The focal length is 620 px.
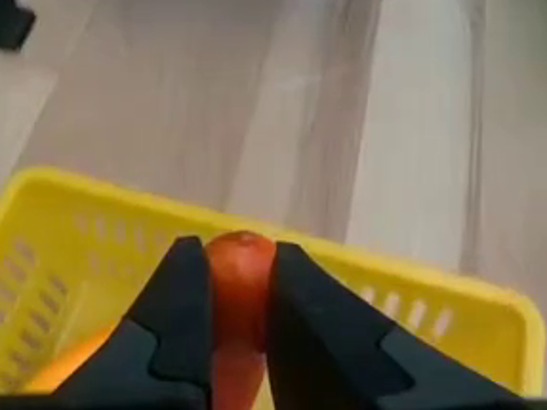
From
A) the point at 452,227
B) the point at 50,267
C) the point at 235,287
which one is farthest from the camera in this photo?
the point at 452,227

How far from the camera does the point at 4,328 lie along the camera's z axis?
18.3cm

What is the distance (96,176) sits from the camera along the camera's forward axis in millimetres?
250

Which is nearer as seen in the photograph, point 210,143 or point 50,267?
point 50,267

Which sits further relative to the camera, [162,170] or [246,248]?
[162,170]

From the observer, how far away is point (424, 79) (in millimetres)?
278

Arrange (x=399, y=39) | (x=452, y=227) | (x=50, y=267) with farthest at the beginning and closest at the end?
(x=399, y=39) > (x=452, y=227) > (x=50, y=267)

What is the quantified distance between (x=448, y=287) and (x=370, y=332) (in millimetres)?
98

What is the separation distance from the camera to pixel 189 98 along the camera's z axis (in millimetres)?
271

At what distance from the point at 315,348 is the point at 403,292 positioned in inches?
4.04

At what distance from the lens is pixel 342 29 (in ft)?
0.961

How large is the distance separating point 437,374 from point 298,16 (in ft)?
0.835

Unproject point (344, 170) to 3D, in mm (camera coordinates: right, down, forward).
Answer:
(27, -14, 253)

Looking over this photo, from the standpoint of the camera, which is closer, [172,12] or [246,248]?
[246,248]

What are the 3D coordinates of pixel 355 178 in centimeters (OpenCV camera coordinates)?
(3.1, -1.1, 25.2)

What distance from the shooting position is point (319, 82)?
276 millimetres

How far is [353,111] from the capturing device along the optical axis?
268 millimetres

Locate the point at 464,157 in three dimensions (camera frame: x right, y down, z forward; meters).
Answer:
(0.075, -0.019, 0.257)

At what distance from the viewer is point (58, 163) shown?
0.828 ft

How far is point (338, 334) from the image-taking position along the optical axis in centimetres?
7.5

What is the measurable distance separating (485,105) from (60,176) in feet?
0.592

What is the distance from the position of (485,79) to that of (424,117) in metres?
0.035
